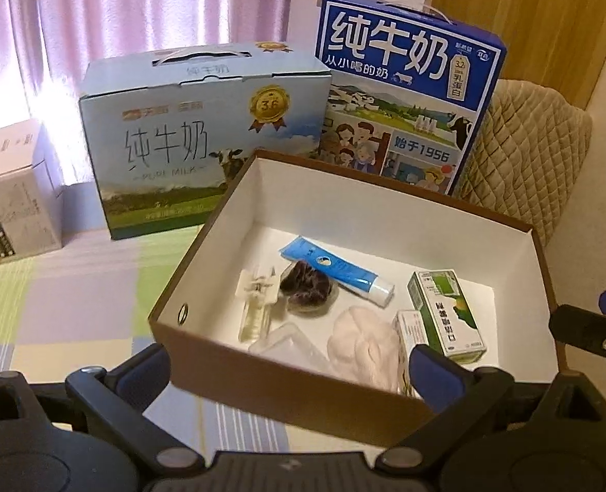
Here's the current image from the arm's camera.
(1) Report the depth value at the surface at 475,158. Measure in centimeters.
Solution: 60.9 cm
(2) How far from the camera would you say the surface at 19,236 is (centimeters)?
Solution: 38.3 cm
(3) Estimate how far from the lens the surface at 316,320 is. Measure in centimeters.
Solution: 41.4 cm
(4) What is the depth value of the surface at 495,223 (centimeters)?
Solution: 40.6 cm
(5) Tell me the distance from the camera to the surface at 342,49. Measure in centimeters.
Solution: 42.9 cm
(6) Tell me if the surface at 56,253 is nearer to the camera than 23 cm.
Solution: no
